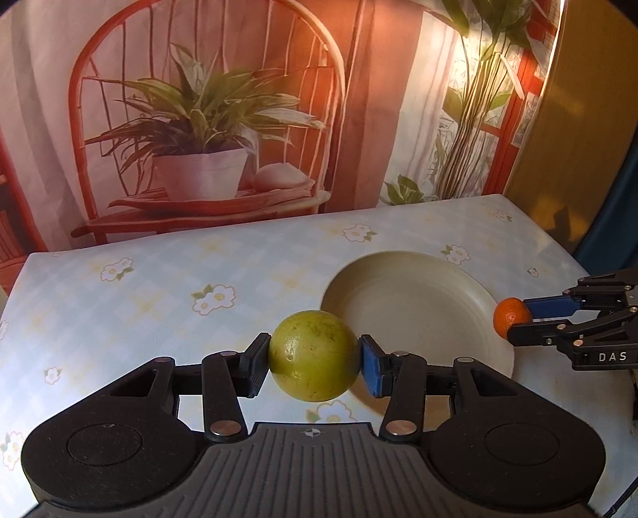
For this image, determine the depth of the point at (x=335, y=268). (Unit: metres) Approximately 0.33 metres.
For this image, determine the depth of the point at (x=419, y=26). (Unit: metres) Approximately 0.32 metres.
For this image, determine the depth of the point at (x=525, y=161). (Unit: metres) Approximately 0.58 metres.
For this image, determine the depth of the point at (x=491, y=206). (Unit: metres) Approximately 0.49 metres.
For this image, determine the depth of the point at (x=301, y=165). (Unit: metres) Approximately 0.45 metres.
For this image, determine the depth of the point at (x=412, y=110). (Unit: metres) Approximately 0.44 metres.
